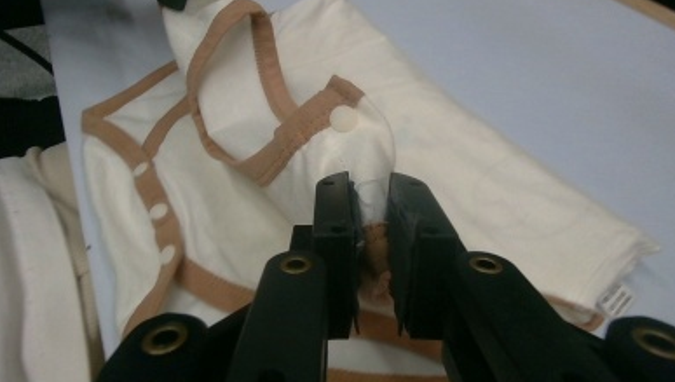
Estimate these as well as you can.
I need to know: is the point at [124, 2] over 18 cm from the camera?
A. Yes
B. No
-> A
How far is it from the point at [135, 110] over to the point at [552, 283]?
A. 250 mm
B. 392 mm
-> A
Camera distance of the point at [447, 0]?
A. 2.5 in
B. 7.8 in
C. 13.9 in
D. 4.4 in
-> C
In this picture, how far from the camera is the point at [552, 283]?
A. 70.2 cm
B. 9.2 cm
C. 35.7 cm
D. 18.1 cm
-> D
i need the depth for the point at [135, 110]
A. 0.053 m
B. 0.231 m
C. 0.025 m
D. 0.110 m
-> B
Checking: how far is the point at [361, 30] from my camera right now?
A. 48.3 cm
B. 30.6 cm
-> B
